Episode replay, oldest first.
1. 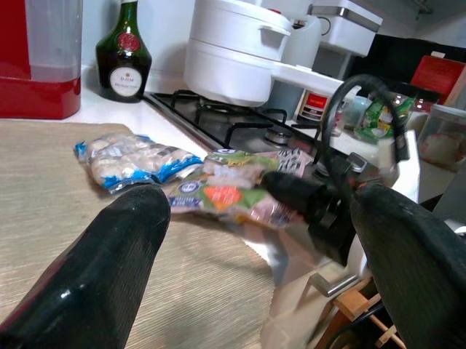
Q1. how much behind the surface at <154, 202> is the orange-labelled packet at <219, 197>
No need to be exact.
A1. 17 centimetres.

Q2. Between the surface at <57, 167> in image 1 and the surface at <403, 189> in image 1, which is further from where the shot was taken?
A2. The surface at <57, 167> in image 1.

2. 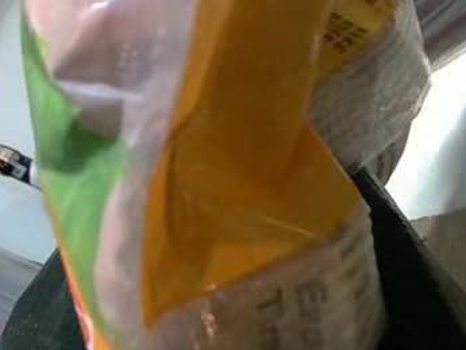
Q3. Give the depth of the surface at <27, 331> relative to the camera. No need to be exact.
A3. 6 centimetres.

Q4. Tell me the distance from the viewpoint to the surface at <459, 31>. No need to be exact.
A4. 25 centimetres.

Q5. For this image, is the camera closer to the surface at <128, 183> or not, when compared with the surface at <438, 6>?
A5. Yes.

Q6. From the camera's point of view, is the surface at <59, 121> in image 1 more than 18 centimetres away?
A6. Yes.

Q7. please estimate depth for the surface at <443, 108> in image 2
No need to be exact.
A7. 25 centimetres.

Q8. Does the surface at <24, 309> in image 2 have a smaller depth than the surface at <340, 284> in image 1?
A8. Yes.

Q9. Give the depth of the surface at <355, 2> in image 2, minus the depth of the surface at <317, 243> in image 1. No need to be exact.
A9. -16 centimetres.

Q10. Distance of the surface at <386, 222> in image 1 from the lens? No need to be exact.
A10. 8 centimetres.

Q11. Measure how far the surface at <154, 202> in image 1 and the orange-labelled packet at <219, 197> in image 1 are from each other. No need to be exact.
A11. 17 centimetres.

